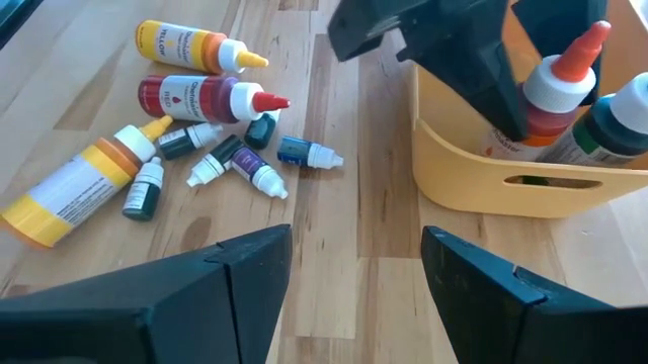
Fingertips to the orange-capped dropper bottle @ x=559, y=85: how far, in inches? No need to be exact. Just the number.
5
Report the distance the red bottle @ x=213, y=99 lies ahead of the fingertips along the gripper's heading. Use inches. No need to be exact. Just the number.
6
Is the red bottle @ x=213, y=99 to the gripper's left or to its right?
left
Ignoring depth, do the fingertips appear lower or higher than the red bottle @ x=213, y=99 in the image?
lower
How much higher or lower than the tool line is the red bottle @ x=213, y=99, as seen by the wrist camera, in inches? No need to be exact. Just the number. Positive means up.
1
